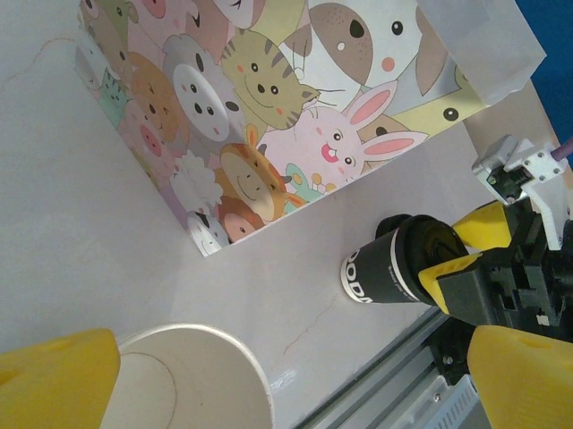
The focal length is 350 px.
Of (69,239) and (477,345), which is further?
(69,239)

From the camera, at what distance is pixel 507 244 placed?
0.32 metres

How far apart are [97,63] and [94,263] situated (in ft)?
0.52

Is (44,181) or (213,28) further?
(44,181)

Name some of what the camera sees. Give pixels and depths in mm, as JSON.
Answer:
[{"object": "takeout coffee", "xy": [387, 268], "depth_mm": 334}]

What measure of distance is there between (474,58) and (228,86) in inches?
4.67

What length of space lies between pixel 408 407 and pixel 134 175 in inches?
15.82

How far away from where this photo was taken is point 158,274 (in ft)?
0.99

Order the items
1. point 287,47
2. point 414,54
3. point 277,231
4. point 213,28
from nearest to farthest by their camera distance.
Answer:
point 414,54 → point 287,47 → point 213,28 → point 277,231

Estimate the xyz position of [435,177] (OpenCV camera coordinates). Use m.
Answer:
(0.254, -0.063, 0.601)

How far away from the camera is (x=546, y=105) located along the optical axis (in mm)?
648

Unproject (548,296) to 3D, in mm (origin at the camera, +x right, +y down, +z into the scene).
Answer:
(176, 56, 235)

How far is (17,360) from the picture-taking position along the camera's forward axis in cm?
7.3

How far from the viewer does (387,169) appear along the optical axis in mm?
528

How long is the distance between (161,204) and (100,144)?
7.3 cm

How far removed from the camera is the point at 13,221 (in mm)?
255

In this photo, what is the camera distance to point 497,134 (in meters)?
0.72

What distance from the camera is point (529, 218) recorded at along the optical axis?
27.0cm
